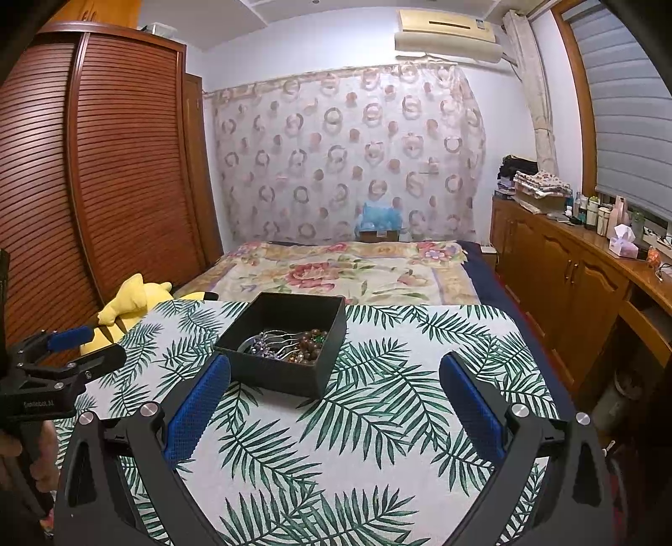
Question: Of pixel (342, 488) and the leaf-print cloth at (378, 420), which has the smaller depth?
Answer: Pixel (342, 488).

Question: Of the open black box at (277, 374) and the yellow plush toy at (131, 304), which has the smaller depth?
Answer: The open black box.

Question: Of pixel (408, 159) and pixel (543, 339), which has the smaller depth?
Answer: Pixel (543, 339).

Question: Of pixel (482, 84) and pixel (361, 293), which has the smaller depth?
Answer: Pixel (361, 293).

